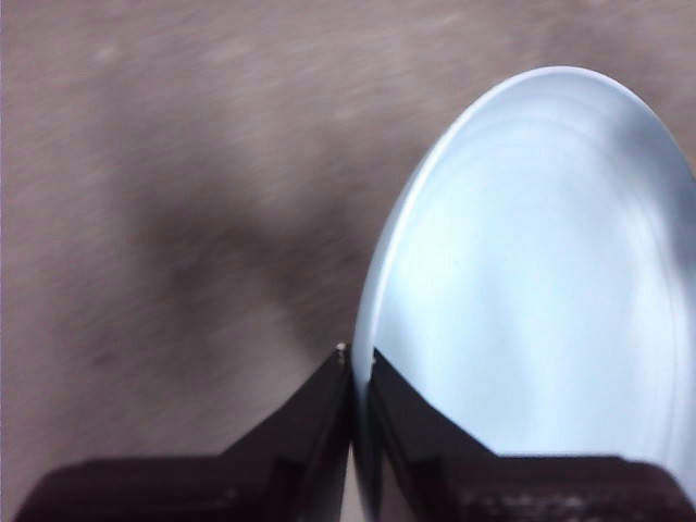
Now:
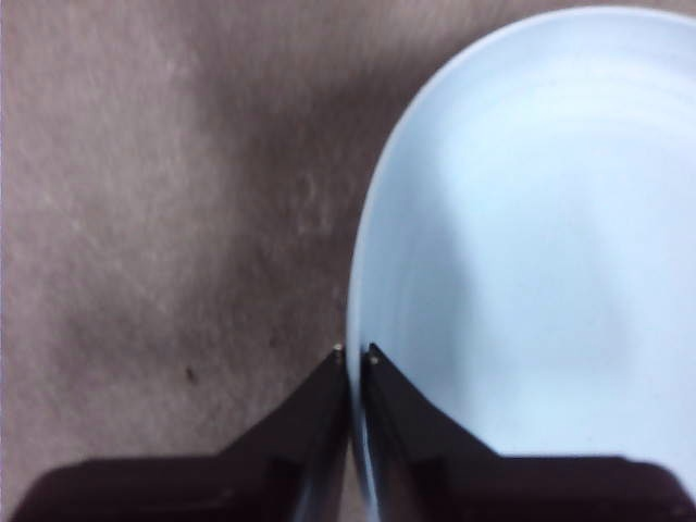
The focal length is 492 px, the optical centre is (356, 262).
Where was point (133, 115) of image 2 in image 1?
[68, 198]
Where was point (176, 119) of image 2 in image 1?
[97, 199]
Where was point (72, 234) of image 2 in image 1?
[26, 273]
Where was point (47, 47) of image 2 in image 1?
[7, 159]
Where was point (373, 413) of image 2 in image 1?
on the gripper
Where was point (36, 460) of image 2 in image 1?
[2, 421]
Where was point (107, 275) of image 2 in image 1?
[51, 297]
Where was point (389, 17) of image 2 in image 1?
[231, 138]
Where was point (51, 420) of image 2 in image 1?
[13, 393]
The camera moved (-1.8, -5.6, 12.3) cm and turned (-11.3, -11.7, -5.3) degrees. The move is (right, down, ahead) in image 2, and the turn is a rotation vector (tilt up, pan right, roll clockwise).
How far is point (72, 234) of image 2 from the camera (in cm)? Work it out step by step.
Same point in image 1: (26, 273)
Lens distortion: small
Corrected for the turn = (26, 273) rotated by (11.3, 11.7, 5.3) degrees = (156, 155)
Disparity in x = 156 - 72 = 84 px
Pixels from centre = 156 - 356 = -200 px
Depth = (focal length * move right - pixels from centre * move ahead) / disparity = (492 * (-1.8) - (-200) * 12.3) / 84 = (-885.6 - (-2460)) / 84 = 1574.4 / 84 = 18.7 cm
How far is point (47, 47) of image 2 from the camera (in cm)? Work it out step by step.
Same point in image 1: (7, 159)
Lens distortion: small
Corrected for the turn = (7, 159) rotated by (11.3, 11.7, 5.3) degrees = (138, 43)
Disparity in x = 138 - 47 = 91 px
Pixels from centre = 138 - 356 = -218 px
Depth = (focal length * move right - pixels from centre * move ahead) / disparity = (492 * (-1.8) - (-218) * 12.3) / 91 = (-885.6 - (-2681.4)) / 91 = 1795.8 / 91 = 19.7 cm
